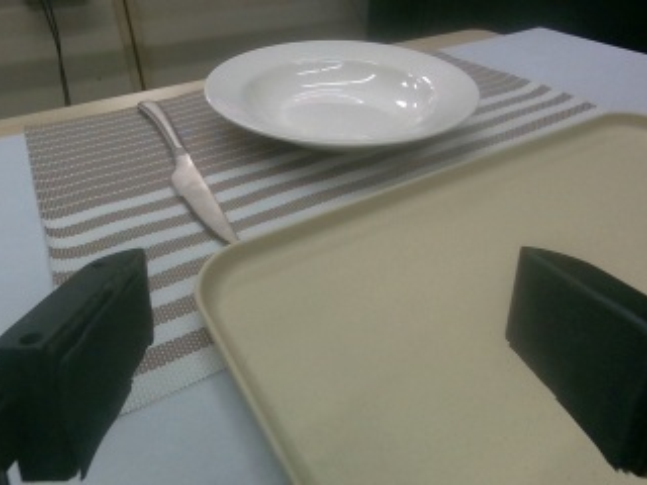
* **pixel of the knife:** x=193, y=182
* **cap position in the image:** Not visible
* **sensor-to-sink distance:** Not in view
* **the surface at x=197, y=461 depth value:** 15.7 cm
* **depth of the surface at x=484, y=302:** 22.1 cm
